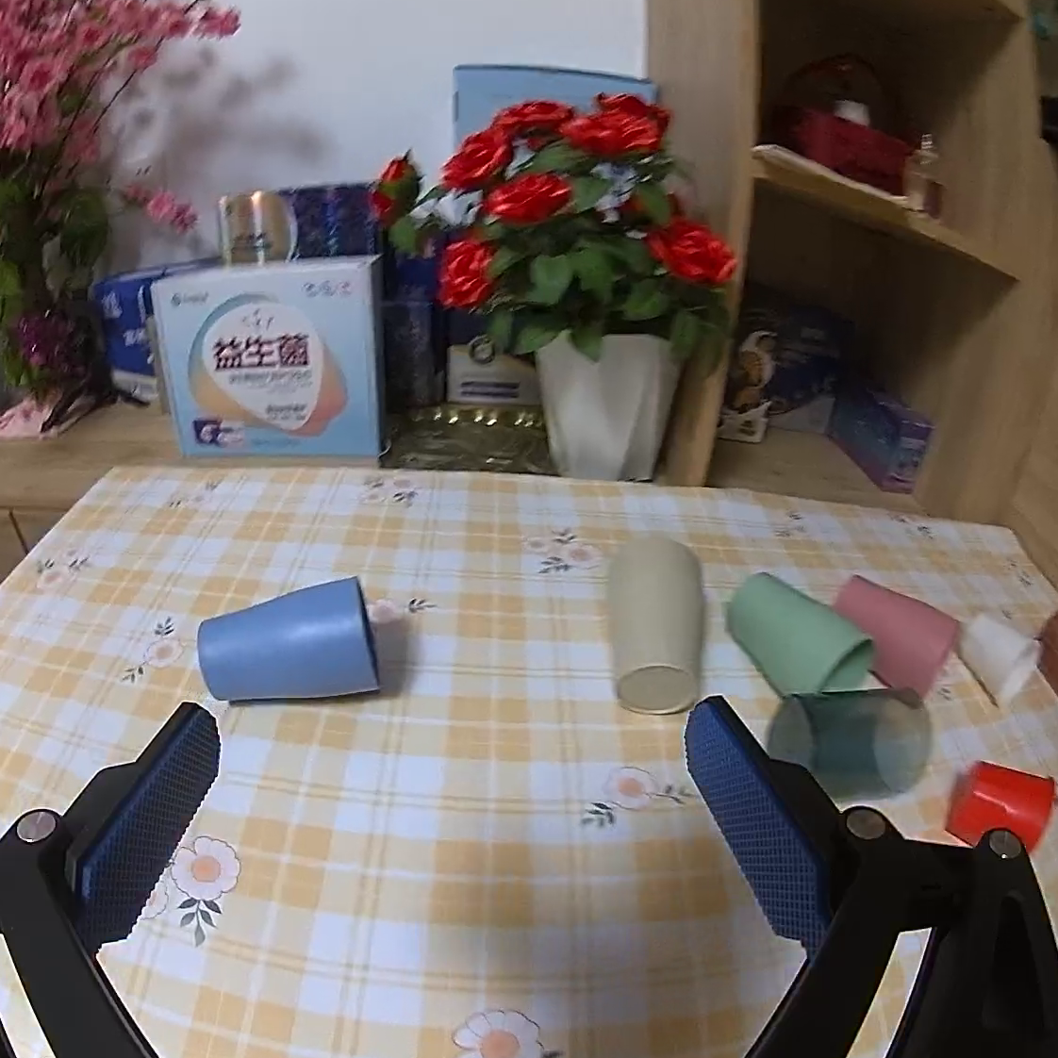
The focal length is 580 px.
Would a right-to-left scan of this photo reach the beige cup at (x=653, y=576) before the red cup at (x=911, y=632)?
no
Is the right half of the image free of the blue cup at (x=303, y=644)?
yes
